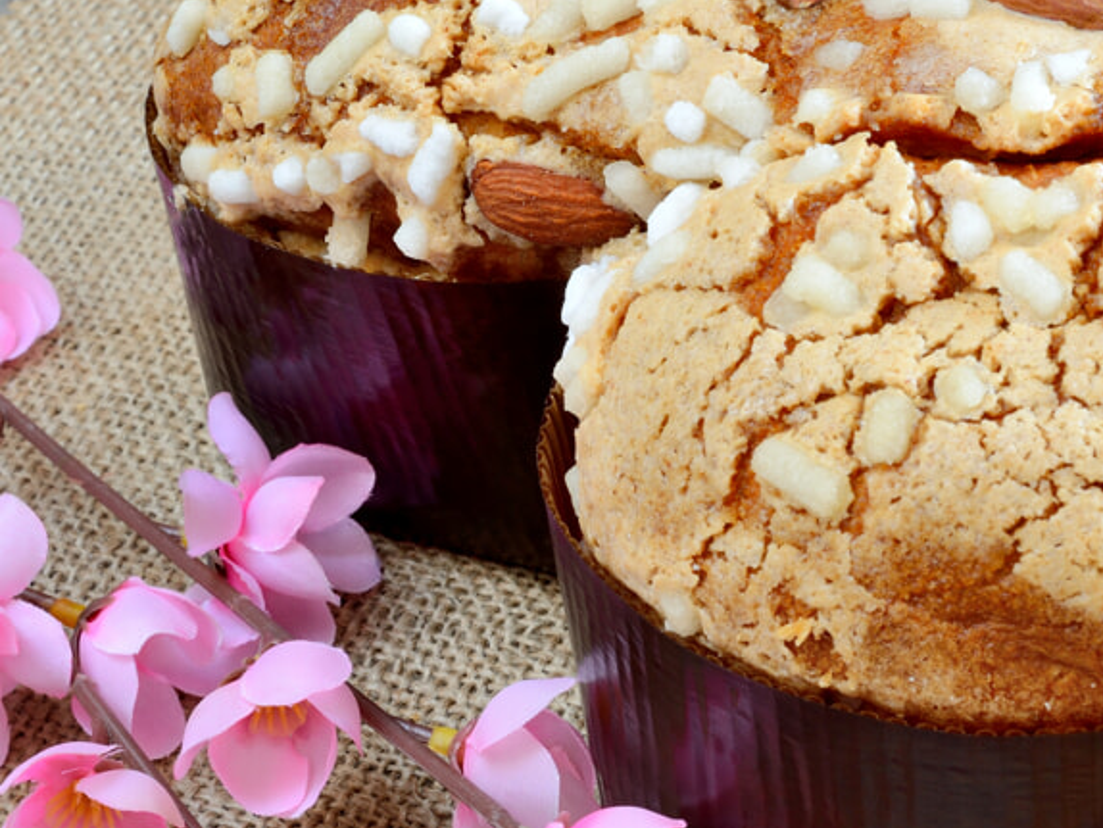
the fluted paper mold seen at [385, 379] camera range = 0.516 m
